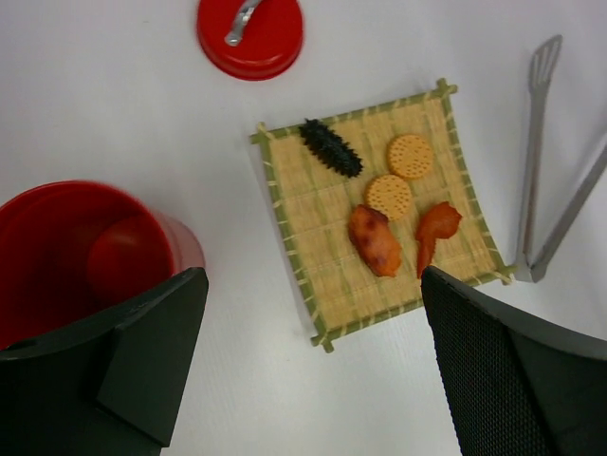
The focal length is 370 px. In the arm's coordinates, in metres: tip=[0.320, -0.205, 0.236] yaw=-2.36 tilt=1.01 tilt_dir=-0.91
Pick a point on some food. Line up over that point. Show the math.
Food: at (377, 247)
Going straight down, the gripper lands at: (273, 277)
Offset right in the image ≈ 0.098 m
Offset up in the image ≈ 0.028 m
Image right, in the arm's axes = (cos(yaw), sin(yaw)) = (cos(-2.36), sin(-2.36)) = (-0.710, -0.704)
Image up, in the arm's axes = (-sin(yaw), cos(yaw)) = (0.704, -0.710)
Move = offset right * image right + offset up * image up = 0.098 * (-0.710, -0.704) + 0.028 * (0.704, -0.710) = (-0.050, -0.089) m
New position = tip + move = (0.320, -0.205) + (-0.050, -0.089) = (0.270, -0.294) m
Distance to move = sqrt((-0.050)^2 + (-0.089)^2) = 0.102 m
Lined up before the move (within 0.02 m)? 0.102 >= 0.02, so no
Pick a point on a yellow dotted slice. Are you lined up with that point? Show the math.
Yellow dotted slice: at (389, 195)
Going straight down, the gripper lands at: (273, 277)
Offset right in the image ≈ 0.114 m
Offset up in the image ≈ 0.081 m
Image right, in the arm's axes = (cos(yaw), sin(yaw)) = (cos(-2.36), sin(-2.36)) = (-0.710, -0.704)
Image up, in the arm's axes = (-sin(yaw), cos(yaw)) = (0.704, -0.710)
Move = offset right * image right + offset up * image up = 0.114 * (-0.710, -0.704) + 0.081 * (0.704, -0.710) = (-0.024, -0.138) m
New position = tip + move = (0.320, -0.205) + (-0.024, -0.138) = (0.296, -0.343) m
Distance to move = sqrt((-0.024)^2 + (-0.138)^2) = 0.140 m
Lined up (within 0.02 m)? 0.140 >= 0.02, so no
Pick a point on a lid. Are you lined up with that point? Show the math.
Lid: at (268, 47)
Going straight down, the gripper lands at: (273, 277)
Offset right in the image ≈ -0.008 m
Offset up in the image ≈ 0.221 m
Image right, in the arm's axes = (cos(yaw), sin(yaw)) = (cos(-2.36), sin(-2.36)) = (-0.710, -0.704)
Image up, in the arm's axes = (-sin(yaw), cos(yaw)) = (0.704, -0.710)
Move = offset right * image right + offset up * image up = -0.008 * (-0.710, -0.704) + 0.221 * (0.704, -0.710) = (0.161, -0.151) m
New position = tip + move = (0.320, -0.205) + (0.161, -0.151) = (0.481, -0.356) m
Distance to move = sqrt(0.161^2 + (-0.151)^2) = 0.221 m
Lined up (within 0.02 m)? 0.221 >= 0.02, so no
